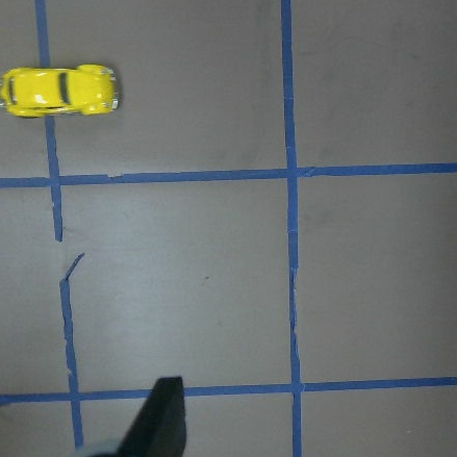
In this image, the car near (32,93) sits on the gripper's left.
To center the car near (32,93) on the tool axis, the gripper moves 10.4 in left and 5.4 in up.
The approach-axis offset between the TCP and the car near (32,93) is 12.7 in.
